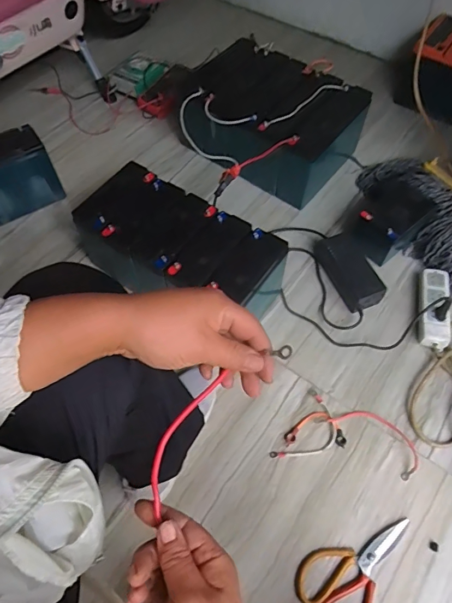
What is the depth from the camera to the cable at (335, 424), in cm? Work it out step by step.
Edges: (291, 428), (418, 467)
Physical size across the view ≈ 23.8 cm
Size in the image = √((418 − 291)² + (467 − 428)²) = 133 px
Focal length ≈ 430 px
Depth = focal length × physical size ÷ size in the image = 430 × 23.8 ÷ 133 = 76.9 cm
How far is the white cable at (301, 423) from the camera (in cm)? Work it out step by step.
Edges: (314, 389), (271, 458)
Physical size across the view ≈ 14.5 cm
Size in the image = √((314 − 271)² + (458 − 389)²) = 81 px
Depth = focal length × physical size ÷ size in the image = 430 × 14.5 ÷ 81 = 77.0 cm
